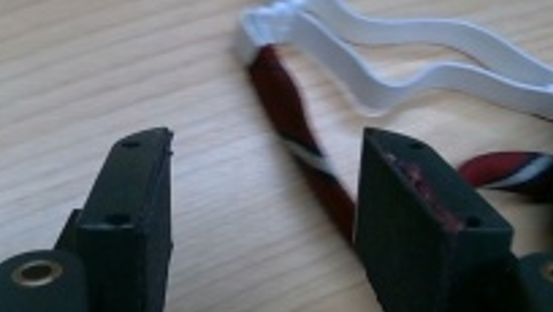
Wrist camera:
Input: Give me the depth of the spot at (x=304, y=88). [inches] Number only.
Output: 6.6
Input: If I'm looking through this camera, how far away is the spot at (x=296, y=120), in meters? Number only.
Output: 0.152
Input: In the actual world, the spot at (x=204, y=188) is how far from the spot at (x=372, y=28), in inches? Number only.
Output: 2.9
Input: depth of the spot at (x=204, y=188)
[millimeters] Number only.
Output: 144
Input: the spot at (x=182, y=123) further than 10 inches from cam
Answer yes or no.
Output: no
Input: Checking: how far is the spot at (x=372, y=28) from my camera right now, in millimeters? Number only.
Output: 178
